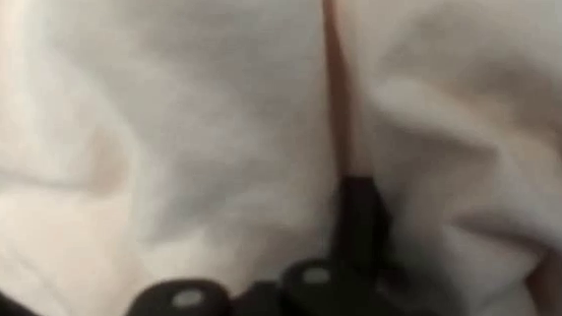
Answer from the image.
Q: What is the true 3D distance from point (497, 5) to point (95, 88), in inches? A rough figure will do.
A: 3 inches
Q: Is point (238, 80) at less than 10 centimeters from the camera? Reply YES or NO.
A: NO
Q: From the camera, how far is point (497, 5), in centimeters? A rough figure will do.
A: 12 centimeters
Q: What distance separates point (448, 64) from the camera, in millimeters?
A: 125 millimeters
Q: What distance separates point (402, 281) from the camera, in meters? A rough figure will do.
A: 0.14 meters
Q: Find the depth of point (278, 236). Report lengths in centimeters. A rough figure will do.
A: 15 centimeters
